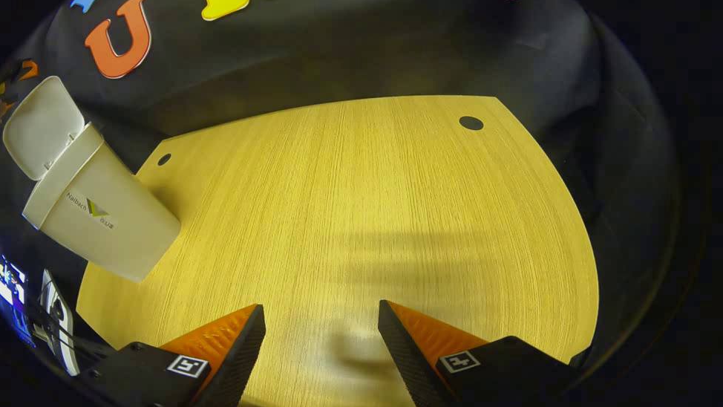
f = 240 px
What's the z-distance of the spot at (160, 269) from the camera, in cm?
28.5
What's the z-distance of the spot at (464, 148) from the camera, in cm?
38.5
What's the z-distance of the tabletop at (365, 223) from the camera, in cm?
31.4
What's the z-distance of the spot at (334, 202) from the camera, in cm?
34.0
What's the z-distance of the spot at (199, 108) from the camera, in cm?
47.2
